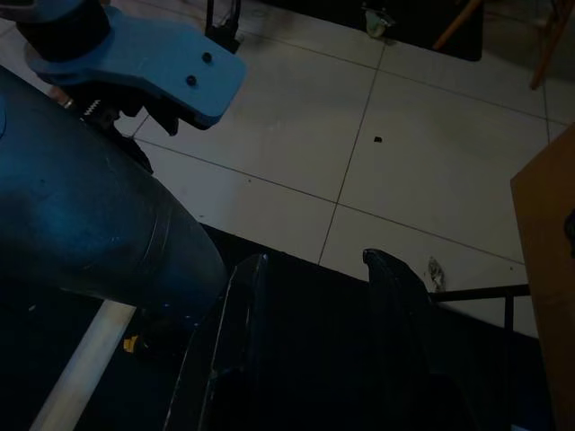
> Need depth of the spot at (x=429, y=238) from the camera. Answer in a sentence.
In this image, the depth of the spot at (x=429, y=238) is roughly 0.92m.
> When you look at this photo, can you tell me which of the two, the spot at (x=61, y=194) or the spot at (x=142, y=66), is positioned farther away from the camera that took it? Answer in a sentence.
When the spot at (x=61, y=194) and the spot at (x=142, y=66) are compared by camera distance, the farther is the spot at (x=142, y=66).
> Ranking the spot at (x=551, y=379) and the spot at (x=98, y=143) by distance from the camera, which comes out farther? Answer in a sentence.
Comparing how far the spot at (x=551, y=379) and the spot at (x=98, y=143) are from the camera, the farther is the spot at (x=551, y=379).
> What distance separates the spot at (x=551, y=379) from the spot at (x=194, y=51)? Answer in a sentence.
Measured in 3D, the distance from the spot at (x=551, y=379) to the spot at (x=194, y=51) is 0.44m.
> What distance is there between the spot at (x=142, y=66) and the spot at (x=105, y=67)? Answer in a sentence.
As the crow flies, the spot at (x=142, y=66) to the spot at (x=105, y=67) is 0.02m.
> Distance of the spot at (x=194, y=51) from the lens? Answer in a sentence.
Along the camera's viewing axis, the spot at (x=194, y=51) is 0.21m out.
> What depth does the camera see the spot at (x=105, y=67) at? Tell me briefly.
The camera is separated from the spot at (x=105, y=67) by 0.20m.
